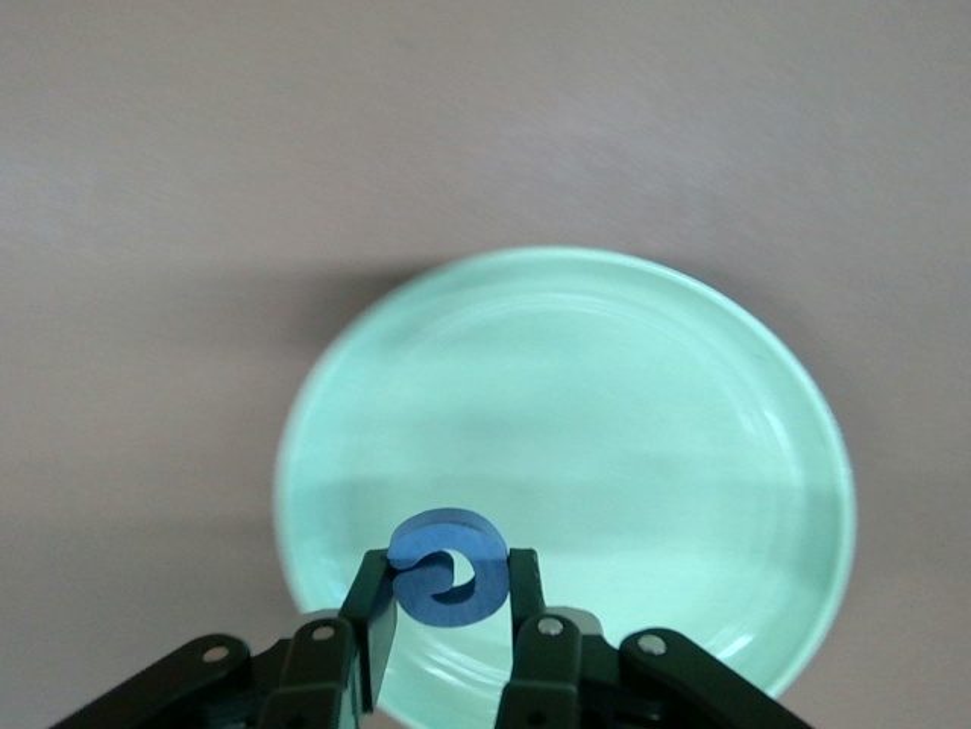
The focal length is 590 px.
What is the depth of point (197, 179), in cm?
21.6
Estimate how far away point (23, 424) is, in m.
0.246
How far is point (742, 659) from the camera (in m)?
0.216
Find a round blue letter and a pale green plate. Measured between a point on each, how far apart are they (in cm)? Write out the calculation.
Round blue letter: pixel (448, 567), depth ~ 15.1 cm
Pale green plate: pixel (607, 395), depth ~ 21.3 cm
Offset in the image plane ~ 6.7 cm
Depth offset = 21.3 - 15.1 = 6.2 cm
Total distance = sqrt(offset in the image plane**2 + depth offset**2) = sqrt(6.7**2 + 6.2**2) = 9.1 cm
